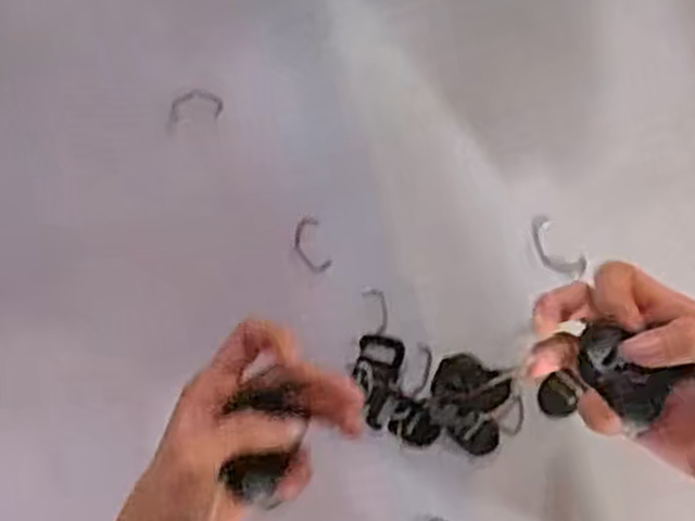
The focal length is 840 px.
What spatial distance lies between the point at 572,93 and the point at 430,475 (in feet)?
0.78

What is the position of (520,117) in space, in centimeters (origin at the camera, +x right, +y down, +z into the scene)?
(10.1, -8.3, 49.7)

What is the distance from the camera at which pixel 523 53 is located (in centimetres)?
49.8

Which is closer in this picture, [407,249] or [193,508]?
[193,508]

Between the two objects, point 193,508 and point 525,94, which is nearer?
point 193,508

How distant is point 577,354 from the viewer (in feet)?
1.28

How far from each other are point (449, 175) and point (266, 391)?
17.1 centimetres

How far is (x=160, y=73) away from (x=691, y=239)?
32.5 cm

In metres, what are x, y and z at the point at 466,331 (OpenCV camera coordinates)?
(0.068, 0.041, 0.486)

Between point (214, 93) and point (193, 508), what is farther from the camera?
point (214, 93)

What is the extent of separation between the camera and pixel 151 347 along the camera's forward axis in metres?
0.50

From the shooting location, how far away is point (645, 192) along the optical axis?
49.5 cm

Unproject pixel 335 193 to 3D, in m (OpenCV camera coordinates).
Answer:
(-0.007, -0.039, 0.489)

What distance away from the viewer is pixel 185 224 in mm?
499

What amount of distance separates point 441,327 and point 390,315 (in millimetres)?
30

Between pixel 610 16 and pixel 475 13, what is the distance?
0.255 feet

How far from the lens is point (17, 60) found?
502 mm

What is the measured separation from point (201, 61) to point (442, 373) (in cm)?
23.2

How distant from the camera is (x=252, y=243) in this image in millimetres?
492

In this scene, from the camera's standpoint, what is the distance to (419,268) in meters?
0.49

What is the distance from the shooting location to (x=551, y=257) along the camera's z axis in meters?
0.48
